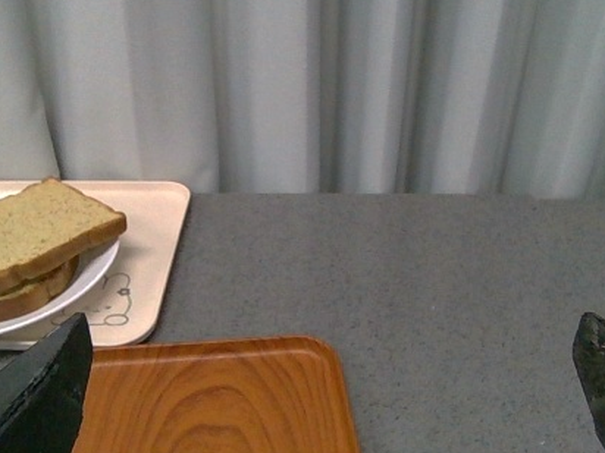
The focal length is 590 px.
Seen from the camera, the point at [179, 161] lies at a depth of 0.678 metres.
In camera coordinates, the point at [442, 201] has a depth of 0.696 metres.
From the lens, the point at [554, 107] is about 0.679 metres away.
Of the point at [297, 277] and the point at [422, 138], the more distant from the viewpoint is the point at [422, 138].
The range from the camera to the point at [599, 286] is 0.566 metres.
The vector from the point at [599, 286] to the point at [554, 107] has a length of 0.225 metres.
The depth at the point at [573, 241] is 0.631 metres.
